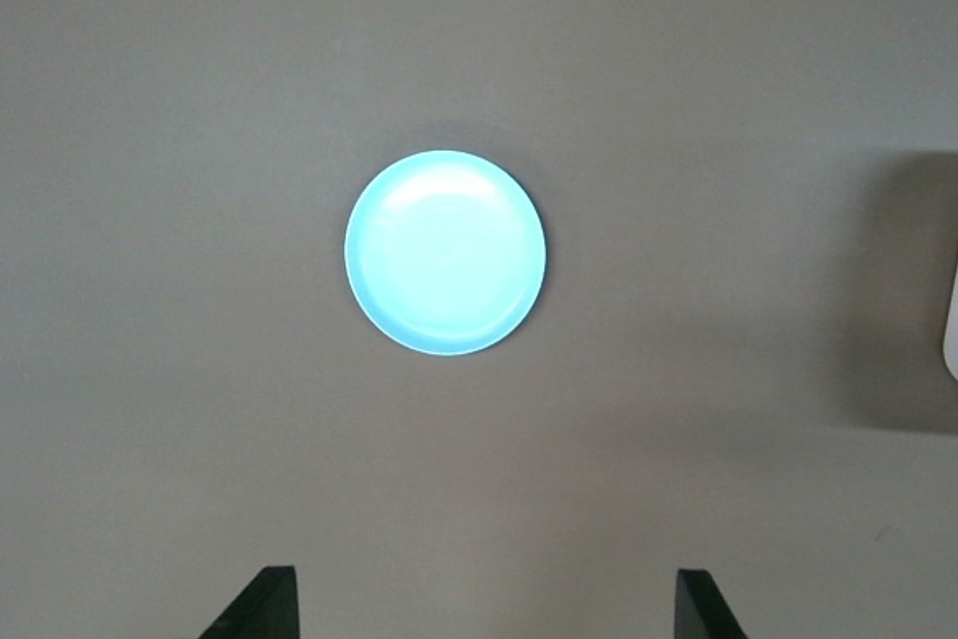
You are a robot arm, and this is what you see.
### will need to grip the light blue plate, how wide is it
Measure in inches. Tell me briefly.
Roughly 7.3 inches.

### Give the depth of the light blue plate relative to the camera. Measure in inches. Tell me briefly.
23.6 inches.

